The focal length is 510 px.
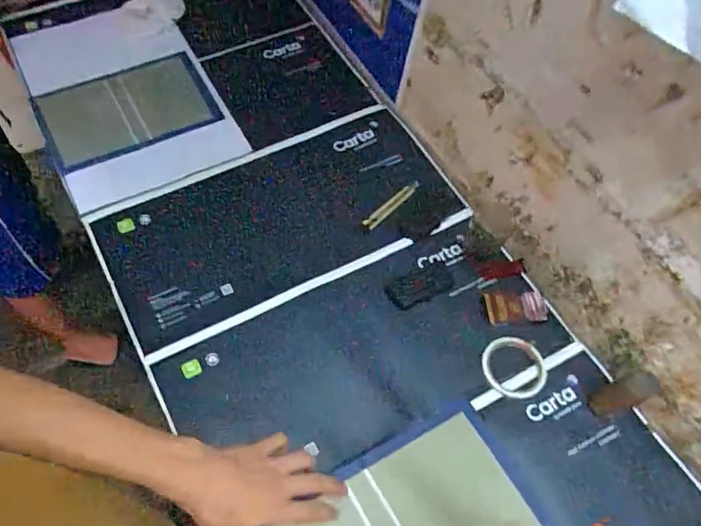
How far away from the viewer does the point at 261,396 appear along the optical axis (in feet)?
2.500

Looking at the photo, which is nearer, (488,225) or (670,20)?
(670,20)

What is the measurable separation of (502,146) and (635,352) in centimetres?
38.3

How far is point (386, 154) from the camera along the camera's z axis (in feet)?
3.366

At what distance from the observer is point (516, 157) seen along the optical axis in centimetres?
86.4

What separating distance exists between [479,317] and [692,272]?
0.944 feet

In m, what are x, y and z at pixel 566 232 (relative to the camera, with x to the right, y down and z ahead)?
(0.331, -0.043, 0.817)

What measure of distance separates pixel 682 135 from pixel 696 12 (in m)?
0.172

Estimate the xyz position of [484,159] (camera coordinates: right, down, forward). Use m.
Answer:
(0.230, -0.177, 0.922)

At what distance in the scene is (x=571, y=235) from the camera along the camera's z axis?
809 millimetres

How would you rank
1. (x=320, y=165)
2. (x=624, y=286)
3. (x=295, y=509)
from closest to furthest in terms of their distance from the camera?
(x=295, y=509), (x=624, y=286), (x=320, y=165)

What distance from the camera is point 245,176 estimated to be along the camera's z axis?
0.950 meters

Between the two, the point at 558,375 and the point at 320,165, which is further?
the point at 320,165

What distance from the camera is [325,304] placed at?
31.98 inches

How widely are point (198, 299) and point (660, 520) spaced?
29.51 inches

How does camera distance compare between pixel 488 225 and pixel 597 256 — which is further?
pixel 488 225

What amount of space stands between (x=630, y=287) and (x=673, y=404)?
183mm

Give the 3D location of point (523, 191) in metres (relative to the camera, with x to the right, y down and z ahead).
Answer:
(0.281, -0.114, 0.870)

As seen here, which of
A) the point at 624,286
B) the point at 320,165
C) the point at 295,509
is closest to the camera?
the point at 295,509

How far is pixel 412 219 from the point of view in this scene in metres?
0.953

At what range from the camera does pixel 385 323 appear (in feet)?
2.657

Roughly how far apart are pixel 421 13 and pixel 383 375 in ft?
2.111

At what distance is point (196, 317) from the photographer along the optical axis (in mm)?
805
